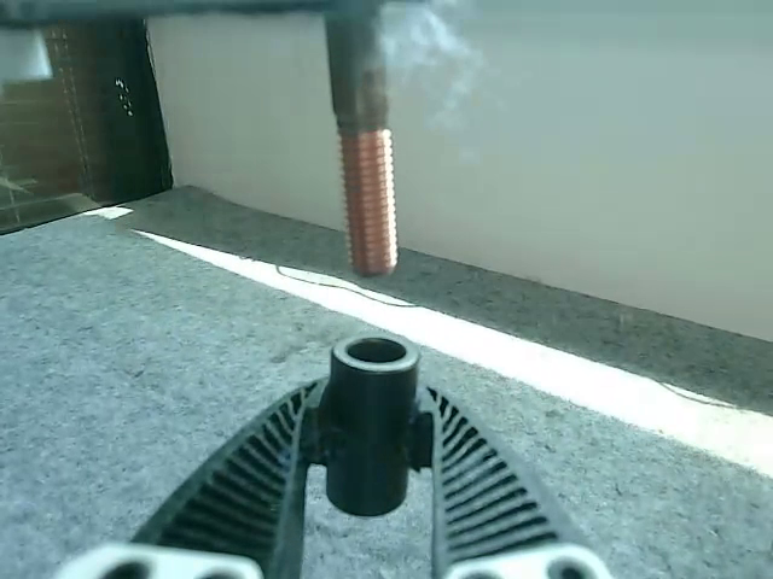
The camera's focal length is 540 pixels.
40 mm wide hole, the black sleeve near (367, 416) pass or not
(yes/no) Yes.
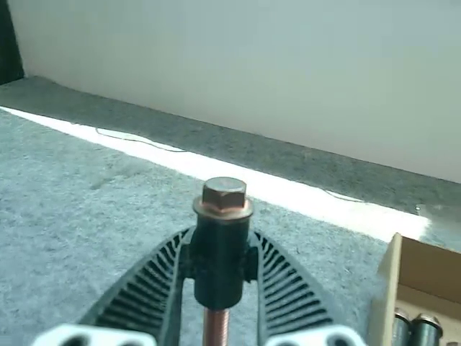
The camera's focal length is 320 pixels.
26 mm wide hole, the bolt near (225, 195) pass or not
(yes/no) Yes.
